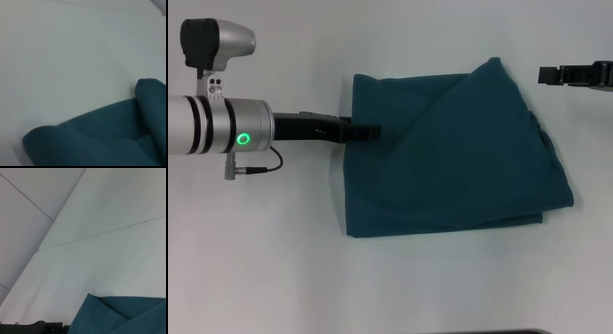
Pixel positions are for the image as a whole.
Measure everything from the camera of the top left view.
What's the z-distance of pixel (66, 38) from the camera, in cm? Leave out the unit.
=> 39.3
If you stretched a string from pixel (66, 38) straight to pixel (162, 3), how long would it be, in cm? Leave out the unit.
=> 50.5
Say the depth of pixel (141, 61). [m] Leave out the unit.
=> 0.480
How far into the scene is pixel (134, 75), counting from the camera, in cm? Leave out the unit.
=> 42.8
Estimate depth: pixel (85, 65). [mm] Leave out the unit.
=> 372
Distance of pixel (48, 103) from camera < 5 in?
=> No.
